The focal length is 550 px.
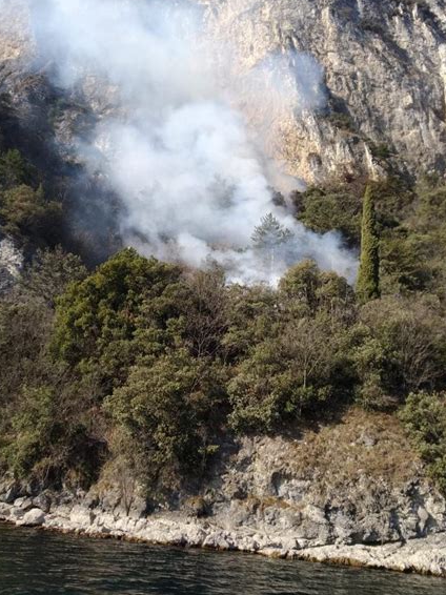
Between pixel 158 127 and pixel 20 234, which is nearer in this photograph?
pixel 20 234

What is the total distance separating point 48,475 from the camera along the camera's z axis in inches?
1094

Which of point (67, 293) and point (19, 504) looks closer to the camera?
point (19, 504)

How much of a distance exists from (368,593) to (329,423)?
12130mm

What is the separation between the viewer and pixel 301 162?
7490cm

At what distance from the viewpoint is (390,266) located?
4810 cm

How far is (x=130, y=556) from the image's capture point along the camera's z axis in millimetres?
19273

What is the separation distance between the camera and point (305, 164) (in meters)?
74.3

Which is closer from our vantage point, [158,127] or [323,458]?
[323,458]

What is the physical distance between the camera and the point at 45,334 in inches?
1418

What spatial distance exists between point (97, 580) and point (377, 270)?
34.5 metres

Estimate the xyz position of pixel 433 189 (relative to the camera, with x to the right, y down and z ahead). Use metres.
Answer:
(25.03, -12.80, 65.37)

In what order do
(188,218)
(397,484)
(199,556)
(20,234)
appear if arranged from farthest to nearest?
(188,218)
(20,234)
(397,484)
(199,556)

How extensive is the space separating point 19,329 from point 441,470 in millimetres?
26185

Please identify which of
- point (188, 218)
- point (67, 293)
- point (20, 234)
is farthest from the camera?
point (188, 218)

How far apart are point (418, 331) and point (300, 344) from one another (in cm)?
663

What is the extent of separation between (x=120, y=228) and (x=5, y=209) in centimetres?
1479

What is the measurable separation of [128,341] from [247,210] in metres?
37.0

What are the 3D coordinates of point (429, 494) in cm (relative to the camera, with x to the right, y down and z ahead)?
(897, 855, 2410)

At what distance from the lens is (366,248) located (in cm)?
4588

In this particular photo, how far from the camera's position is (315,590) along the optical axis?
53.9 feet

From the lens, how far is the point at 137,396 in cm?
2633

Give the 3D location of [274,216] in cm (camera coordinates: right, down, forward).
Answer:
(582, -931, 6304)
